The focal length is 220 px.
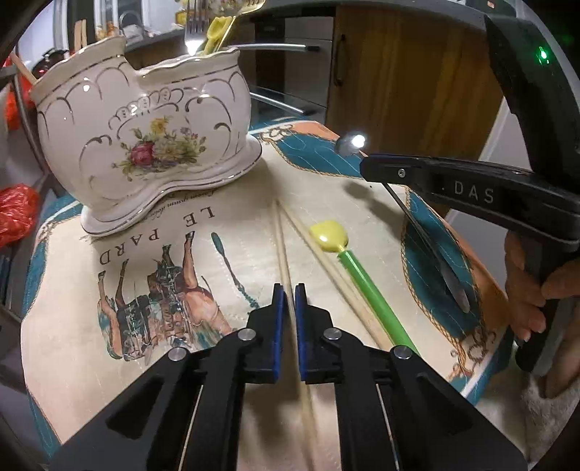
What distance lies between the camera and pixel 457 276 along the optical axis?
134 millimetres

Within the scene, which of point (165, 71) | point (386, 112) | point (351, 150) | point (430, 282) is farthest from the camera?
point (386, 112)

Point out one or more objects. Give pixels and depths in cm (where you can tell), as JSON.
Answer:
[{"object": "fork", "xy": [193, 30]}, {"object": "ceramic holder", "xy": [144, 133], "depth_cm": 11.2}]

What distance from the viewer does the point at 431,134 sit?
1.169 feet

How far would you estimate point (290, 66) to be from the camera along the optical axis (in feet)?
1.825

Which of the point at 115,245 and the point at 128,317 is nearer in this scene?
the point at 128,317

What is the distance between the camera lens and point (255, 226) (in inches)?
6.43

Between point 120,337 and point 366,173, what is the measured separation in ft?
0.674

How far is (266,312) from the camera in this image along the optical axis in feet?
0.316

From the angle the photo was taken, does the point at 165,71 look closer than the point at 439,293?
Yes

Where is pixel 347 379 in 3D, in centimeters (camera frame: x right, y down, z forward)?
(1.8, 4.3, 5.6)

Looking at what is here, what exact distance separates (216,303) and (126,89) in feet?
0.488

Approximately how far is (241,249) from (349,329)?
88 millimetres

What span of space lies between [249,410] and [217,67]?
0.199 meters

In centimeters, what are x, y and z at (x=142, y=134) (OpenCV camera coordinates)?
(-9.4, -6.7, 11.1)

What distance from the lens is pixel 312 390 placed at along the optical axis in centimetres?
9.4

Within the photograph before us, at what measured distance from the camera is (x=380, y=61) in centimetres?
34.4

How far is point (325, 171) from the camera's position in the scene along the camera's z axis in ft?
0.678
